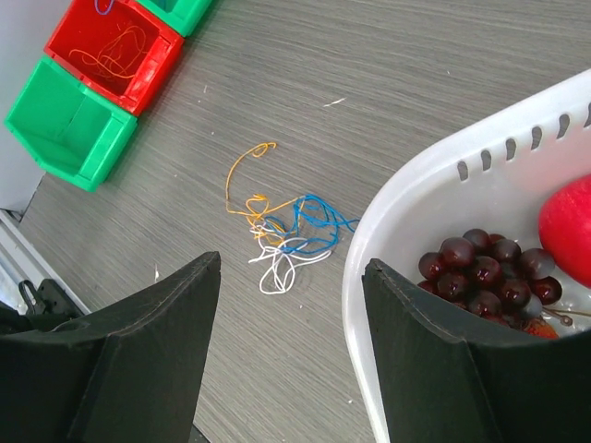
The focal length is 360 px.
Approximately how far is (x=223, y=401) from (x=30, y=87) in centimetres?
50.6

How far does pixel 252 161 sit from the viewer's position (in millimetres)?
414

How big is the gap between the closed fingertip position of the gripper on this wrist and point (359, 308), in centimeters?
5.8

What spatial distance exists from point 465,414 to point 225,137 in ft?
1.357

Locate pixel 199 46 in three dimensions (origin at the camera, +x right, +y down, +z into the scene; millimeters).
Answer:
(-132, -237, 488)

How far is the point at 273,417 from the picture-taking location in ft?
1.133

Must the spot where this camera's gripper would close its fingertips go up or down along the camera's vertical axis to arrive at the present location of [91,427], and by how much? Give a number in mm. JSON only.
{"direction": "down", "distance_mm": 19}

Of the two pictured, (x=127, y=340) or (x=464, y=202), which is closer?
(x=127, y=340)

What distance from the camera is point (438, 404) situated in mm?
74

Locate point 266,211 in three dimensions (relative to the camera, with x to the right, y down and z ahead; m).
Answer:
(-0.033, -0.010, 0.393)

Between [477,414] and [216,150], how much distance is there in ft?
1.367

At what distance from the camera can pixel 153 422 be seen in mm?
84

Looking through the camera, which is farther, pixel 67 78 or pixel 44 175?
pixel 44 175

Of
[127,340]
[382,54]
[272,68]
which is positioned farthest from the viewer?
[272,68]

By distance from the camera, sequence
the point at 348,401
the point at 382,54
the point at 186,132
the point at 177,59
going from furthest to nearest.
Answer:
the point at 177,59 → the point at 186,132 → the point at 382,54 → the point at 348,401

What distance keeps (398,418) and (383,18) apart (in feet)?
1.279

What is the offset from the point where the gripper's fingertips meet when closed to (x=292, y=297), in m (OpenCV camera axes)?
(-0.002, 0.058, 0.212)

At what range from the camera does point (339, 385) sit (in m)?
0.325

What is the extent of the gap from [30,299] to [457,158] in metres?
0.589

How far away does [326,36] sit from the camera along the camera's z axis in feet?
1.324

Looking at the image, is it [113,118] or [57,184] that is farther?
[57,184]

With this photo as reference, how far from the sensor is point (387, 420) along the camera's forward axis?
0.372ft

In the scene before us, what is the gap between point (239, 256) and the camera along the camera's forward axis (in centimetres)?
39.7

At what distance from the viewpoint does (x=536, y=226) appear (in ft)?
0.836

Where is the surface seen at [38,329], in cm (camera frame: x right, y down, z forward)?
(-31.6, 13.3, 43.7)

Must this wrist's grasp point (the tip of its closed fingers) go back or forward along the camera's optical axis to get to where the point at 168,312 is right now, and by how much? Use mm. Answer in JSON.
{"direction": "back", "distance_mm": 57}

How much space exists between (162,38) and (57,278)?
371mm
